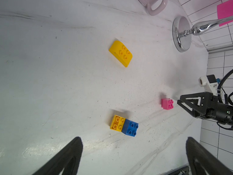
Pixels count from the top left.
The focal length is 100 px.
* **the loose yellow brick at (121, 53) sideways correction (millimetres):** 28 to the left
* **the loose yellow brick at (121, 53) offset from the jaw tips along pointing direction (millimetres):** 204
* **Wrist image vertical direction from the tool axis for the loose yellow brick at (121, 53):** up
